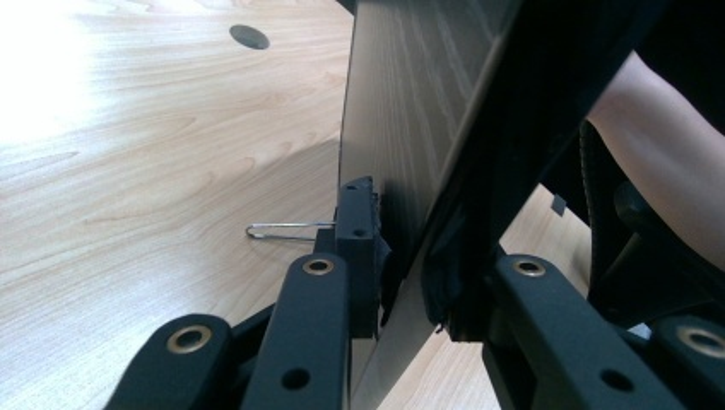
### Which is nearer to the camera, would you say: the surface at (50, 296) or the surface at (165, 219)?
The surface at (50, 296)

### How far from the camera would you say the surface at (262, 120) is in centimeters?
37.9 cm

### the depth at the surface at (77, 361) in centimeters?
19.9 cm

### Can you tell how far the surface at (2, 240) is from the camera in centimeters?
21.7 cm

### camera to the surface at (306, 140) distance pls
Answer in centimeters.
39.0 cm

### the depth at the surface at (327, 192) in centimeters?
35.9 cm

